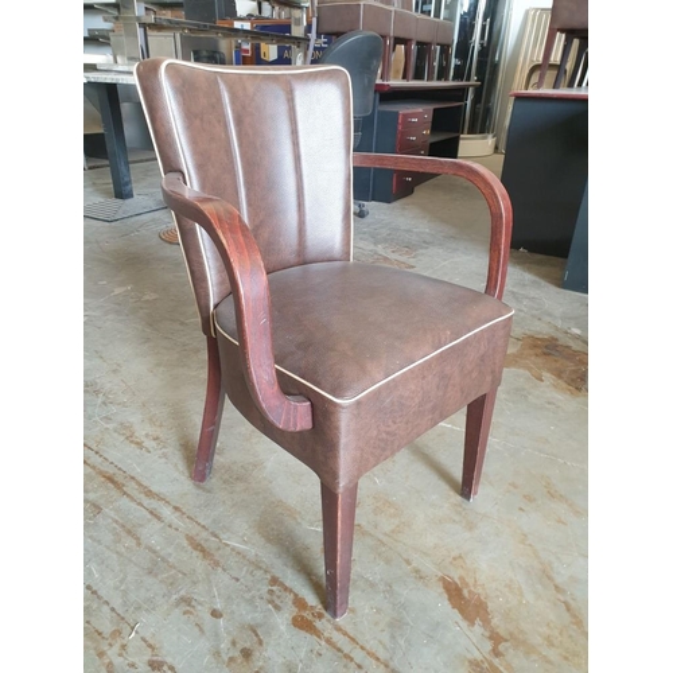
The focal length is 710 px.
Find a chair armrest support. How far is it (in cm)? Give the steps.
Location: (245, 299)
Endpoints: (178, 172), (296, 431)
Size in pixels = sqrt((296 - 178)**2 + (431 - 172)**2) = 285 px
True size ~ 41.0 cm
Depth = focal length * true size / size in pixels = 710 * 41.0 / 285 = 102.1 cm
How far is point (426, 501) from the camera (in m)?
1.520
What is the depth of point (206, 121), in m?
1.266
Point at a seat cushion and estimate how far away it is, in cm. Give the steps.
Location: (372, 360)
Endpoints: (229, 389), (506, 335)
Size in pixels = sqrt((506 - 229)**2 + (389 - 335)**2) = 282 px
True size ~ 47.4 cm
Depth = focal length * true size / size in pixels = 710 * 47.4 / 282 = 119.3 cm
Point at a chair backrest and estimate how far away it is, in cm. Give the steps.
Location: (256, 158)
Endpoints: (199, 63), (315, 260)
Size in pixels = sqrt((315 - 199)**2 + (260 - 63)**2) = 229 px
True size ~ 44.3 cm
Depth = focal length * true size / size in pixels = 710 * 44.3 / 229 = 137.3 cm
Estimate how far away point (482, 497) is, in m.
1.535
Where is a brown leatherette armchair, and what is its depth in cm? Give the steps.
Location: (308, 284)
Endpoints: (207, 66), (470, 498)
Size in pixels = sqrt((470 - 207)**2 + (498 - 66)**2) = 506 px
True size ~ 89.3 cm
Depth = focal length * true size / size in pixels = 710 * 89.3 / 506 = 125.3 cm
